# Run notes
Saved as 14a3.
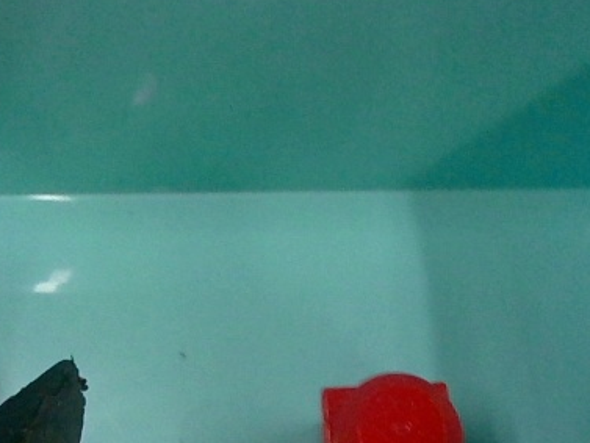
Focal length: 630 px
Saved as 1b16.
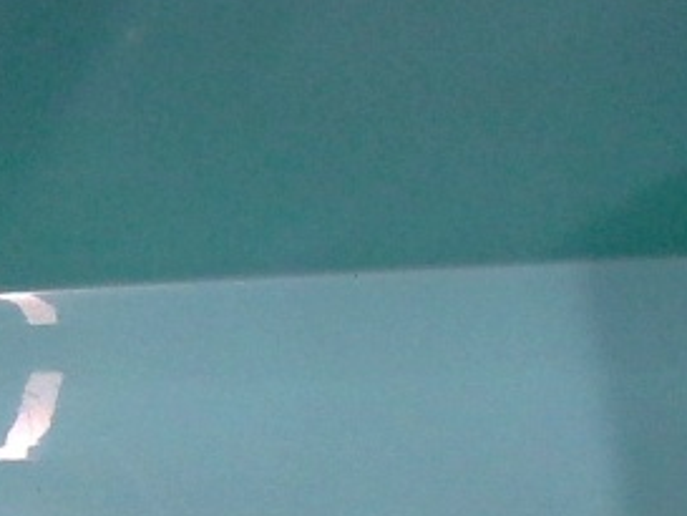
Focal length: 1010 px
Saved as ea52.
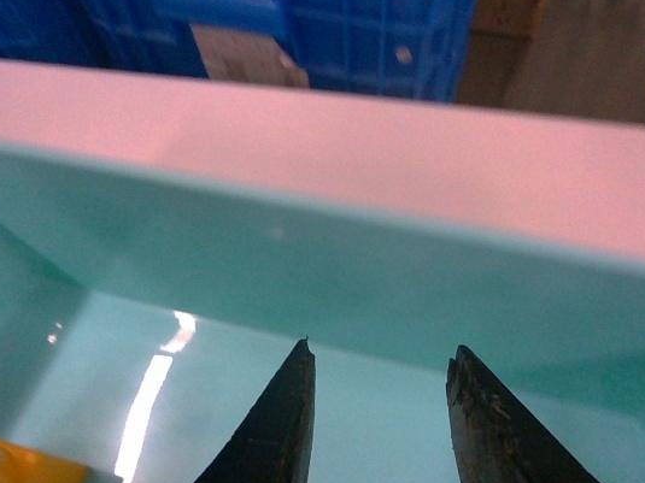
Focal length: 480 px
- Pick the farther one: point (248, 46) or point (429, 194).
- point (248, 46)
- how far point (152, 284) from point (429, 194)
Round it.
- around 0.15 metres
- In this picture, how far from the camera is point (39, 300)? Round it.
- around 0.24 metres
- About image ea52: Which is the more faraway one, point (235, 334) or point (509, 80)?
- point (509, 80)
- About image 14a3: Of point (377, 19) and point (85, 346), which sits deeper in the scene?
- point (85, 346)
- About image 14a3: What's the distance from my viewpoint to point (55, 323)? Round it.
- around 0.20 metres
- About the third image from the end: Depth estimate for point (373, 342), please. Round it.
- around 0.19 metres
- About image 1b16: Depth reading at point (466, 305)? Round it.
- around 0.14 metres
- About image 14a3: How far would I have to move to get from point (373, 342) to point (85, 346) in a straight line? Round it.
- around 0.09 metres
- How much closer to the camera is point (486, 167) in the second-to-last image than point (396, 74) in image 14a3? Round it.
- 0.05 metres
